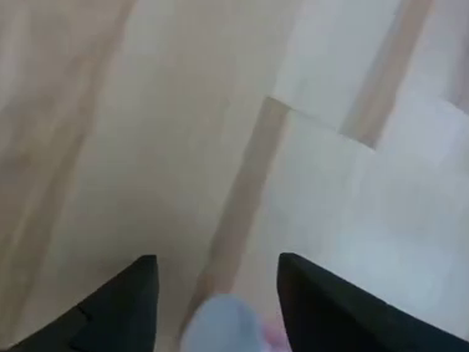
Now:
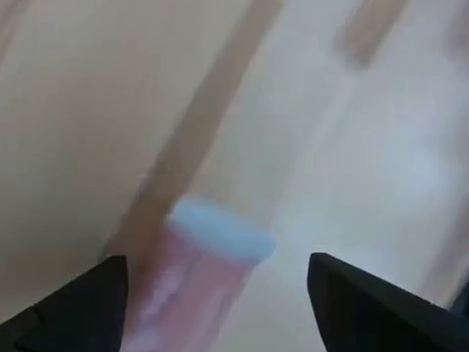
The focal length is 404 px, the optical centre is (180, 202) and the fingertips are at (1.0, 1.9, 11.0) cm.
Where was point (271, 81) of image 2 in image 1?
[292, 177]
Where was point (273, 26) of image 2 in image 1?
[285, 130]
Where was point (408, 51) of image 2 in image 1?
[413, 122]
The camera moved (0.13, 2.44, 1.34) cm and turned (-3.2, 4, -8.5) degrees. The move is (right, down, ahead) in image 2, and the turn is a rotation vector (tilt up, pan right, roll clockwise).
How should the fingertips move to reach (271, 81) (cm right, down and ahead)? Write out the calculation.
In image 1: (292, 177)
Lens distortion: small
With the camera's turn undone = (292, 177) rotated by (3.2, -4, 8.5) degrees = (267, 170)
Parallax in y = 170 - 81 = 89 px
Pixels from centre = 170 - 202 = -32 px
Depth = (focal length * move down - pixels from centre * move ahead) / parallax = (404 * 2.44 - (-32) * 1.34) / 89 = (985.76 - (-42.88)) / 89 = 1028.64 / 89 = 11.6 cm
Right of the camera = (x - centre x) * depth / focal length = (271 - 180) * 11.6 / 404 = 2.6 cm
Down from the camera = (y - centre y) * depth / focal length = (81 - 202) * 11.6 / 404 = -3.5 cm
From the fingertips = (right, down, depth) - fingertips = (2.6, -3.5, 11.6) - (1.0, 1.9, 11.0) = (1.6, -5.4, 0.6) cm
Is that point where the fingertips would close? no
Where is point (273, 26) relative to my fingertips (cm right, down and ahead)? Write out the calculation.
In image 1: (285, 130)
Lens distortion: small
With the camera's turn undone = (285, 130) rotated by (3.2, -4, 8.5) degrees = (267, 122)
Parallax in y = 122 - 26 = 96 px
Pixels from centre = 122 - 202 = -80 px
Depth = (focal length * move down - pixels from centre * move ahead) / parallax = (404 * 2.44 - (-80) * 1.34) / 96 = (985.76 - (-107.2)) / 96 = 1092.96 / 96 = 11.4 cm
Right of the camera = (x - centre x) * depth / focal length = (273 - 180) * 11.4 / 404 = 2.6 cm
Down from the camera = (y - centre y) * depth / focal length = (26 - 202) * 11.4 / 404 = -5.0 cm
From the fingertips = (right, down, depth) - fingertips = (2.6, -5.0, 11.4) - (1.0, 1.9, 11.0) = (1.6, -6.9, 0.4) cm
Is that point where the fingertips would close? no
